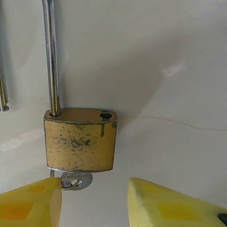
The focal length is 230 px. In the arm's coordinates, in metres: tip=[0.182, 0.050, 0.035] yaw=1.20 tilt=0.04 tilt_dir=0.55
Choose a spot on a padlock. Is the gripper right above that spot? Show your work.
Padlock: pixel (79, 140)
Spot straight below the gripper: (94, 178)
Error right in the image ≈ -0.006 m
Error up in the image ≈ 0.020 m
Image right, in the arm's axes = (cos(yaw), sin(yaw)) = (cos(1.20), sin(1.20)) = (0.362, 0.932)
Image up, in the arm's axes = (-sin(yaw), cos(yaw)) = (-0.932, 0.362)
Move = error right * image right + error up * image up = -0.006 * (0.362, 0.932) + 0.020 * (-0.932, 0.362) = (-0.021, 0.002) m
Goal = tip + move = (0.182, 0.050) + (-0.021, 0.002) = (0.161, 0.052) m
Length of the move = sqrt((-0.021)^2 + 0.002^2) = 0.021 m
Lined up (within 0.02 m)? 0.021 >= 0.02, so no
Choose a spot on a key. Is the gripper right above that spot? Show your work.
Key: pixel (76, 180)
Spot straight below the gripper: (94, 178)
Error right in the image ≈ -0.009 m
Error up in the image ≈ -0.008 m
Image right, in the arm's axes = (cos(yaw), sin(yaw)) = (cos(1.20), sin(1.20)) = (0.362, 0.932)
Image up, in the arm's axes = (-sin(yaw), cos(yaw)) = (-0.932, 0.362)
Move = error right * image right + error up * image up = -0.009 * (0.362, 0.932) + (-0.008) * (-0.932, 0.362) = (0.004, -0.011) m
Goal = tip + move = (0.182, 0.050) + (0.004, -0.011) = (0.186, 0.039) m
Length of the move = sqrt(0.004^2 + (-0.011)^2) = 0.012 m
Lined up (within 0.02 m)? 0.012 < 0.02, so yes
